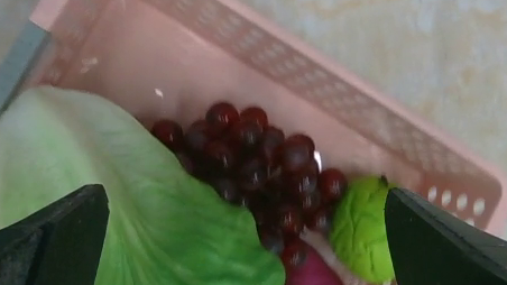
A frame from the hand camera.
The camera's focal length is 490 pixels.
<question>To bring the green round fruit @ (358, 236) to the middle of the view, should the viewport pan left or right?</question>
<answer>right</answer>
<question>An instruction says 'move ___ from the green round fruit @ (358, 236) to reach the green leafy lettuce' in the camera's view. Which word would make it wrong, right or left?</question>
<answer>right</answer>
<question>If an ultrasonic sensor beside the lens pinged both, which echo would return first: the green round fruit @ (358, 236) or the green leafy lettuce?</question>
<answer>the green leafy lettuce</answer>
